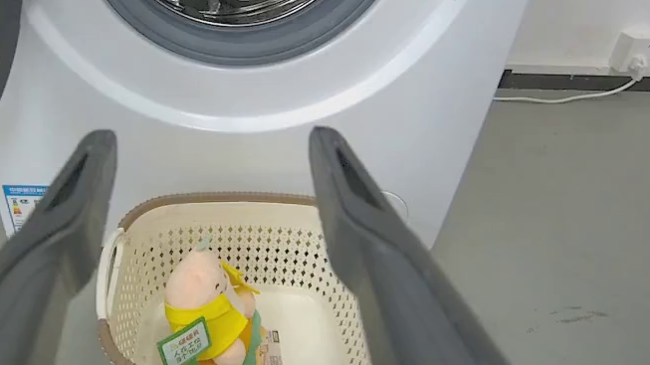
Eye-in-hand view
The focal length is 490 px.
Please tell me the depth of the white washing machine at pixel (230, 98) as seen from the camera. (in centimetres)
55.2 cm
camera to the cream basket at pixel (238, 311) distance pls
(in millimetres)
517 mm
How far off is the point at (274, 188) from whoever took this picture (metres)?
0.623 m
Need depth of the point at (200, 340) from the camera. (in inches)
18.4 in
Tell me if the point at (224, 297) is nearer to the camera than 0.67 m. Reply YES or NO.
YES
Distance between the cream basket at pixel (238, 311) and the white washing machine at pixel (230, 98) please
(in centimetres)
23.8 cm
